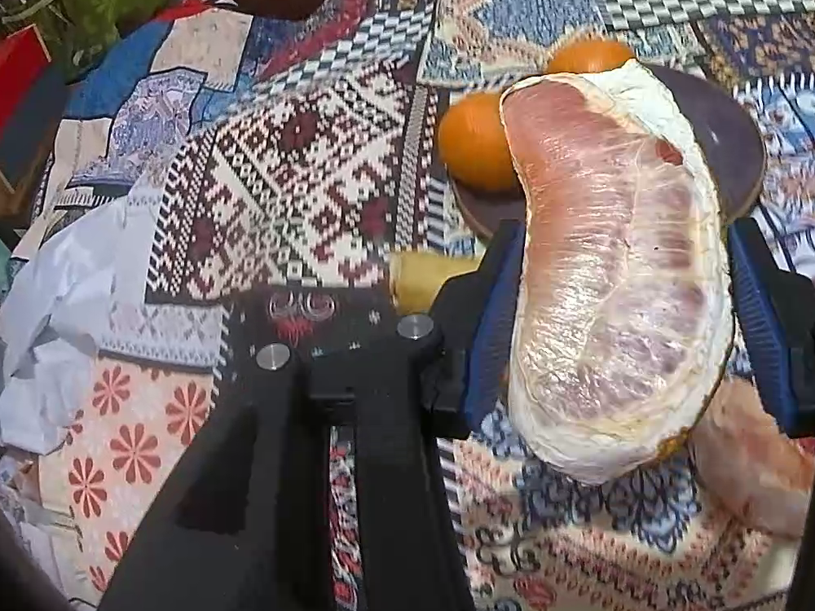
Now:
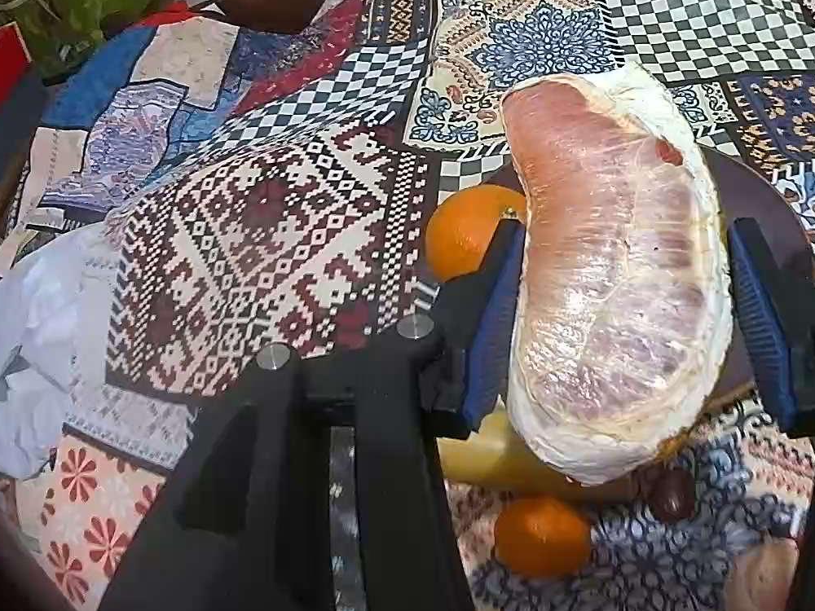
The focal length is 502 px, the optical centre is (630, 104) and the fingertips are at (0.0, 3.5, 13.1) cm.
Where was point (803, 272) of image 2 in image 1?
[761, 167]
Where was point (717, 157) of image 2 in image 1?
[686, 81]
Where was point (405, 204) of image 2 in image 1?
[420, 124]
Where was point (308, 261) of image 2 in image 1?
[337, 170]
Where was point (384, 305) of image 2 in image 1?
[402, 197]
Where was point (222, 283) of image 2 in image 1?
[260, 198]
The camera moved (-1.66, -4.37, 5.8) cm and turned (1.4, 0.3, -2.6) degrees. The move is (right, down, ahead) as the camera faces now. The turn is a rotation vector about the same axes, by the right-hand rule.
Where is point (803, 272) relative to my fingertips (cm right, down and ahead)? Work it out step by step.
Match in image 1: (761, 167)
Lens distortion: too large to triangulate
Estimated depth ~ 23.9 cm
Right of the camera ~ 9.0 cm
Down from the camera ~ 8.7 cm
From the fingertips = (right, down, depth) - fingertips = (9.0, 8.7, 23.9) - (0.0, 3.5, 13.1) = (9.0, 5.2, 10.8) cm
Would the fingertips close on that exact spot? no
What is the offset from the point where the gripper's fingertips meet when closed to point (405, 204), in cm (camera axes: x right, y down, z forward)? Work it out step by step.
Match in image 1: (420, 124)
Lens distortion: too large to triangulate
Estimated depth ~ 27.1 cm
Right of the camera ~ -13.3 cm
Down from the camera ~ 5.9 cm
From the fingertips = (right, down, depth) - fingertips = (-13.3, 5.9, 27.1) - (0.0, 3.5, 13.1) = (-13.3, 2.4, 14.0) cm
Would the fingertips close on that exact spot? no
